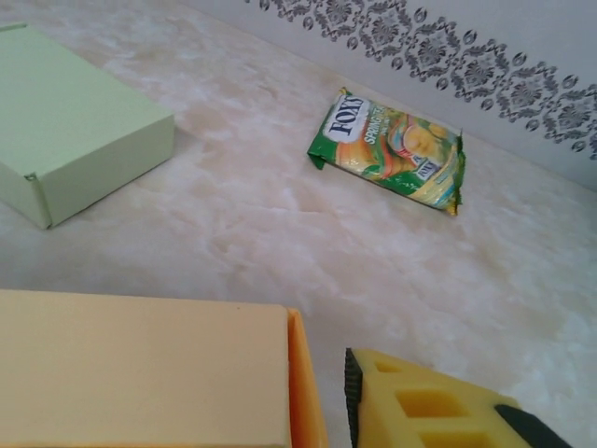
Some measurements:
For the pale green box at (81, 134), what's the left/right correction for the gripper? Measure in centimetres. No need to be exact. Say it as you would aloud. left: thirteen centimetres
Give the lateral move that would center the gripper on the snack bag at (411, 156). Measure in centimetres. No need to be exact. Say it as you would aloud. right: ten centimetres
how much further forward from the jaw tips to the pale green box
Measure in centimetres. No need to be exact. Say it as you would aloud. sixteen centimetres
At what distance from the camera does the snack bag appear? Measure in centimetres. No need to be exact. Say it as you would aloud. thirty-four centimetres
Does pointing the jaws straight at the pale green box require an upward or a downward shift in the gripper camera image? up
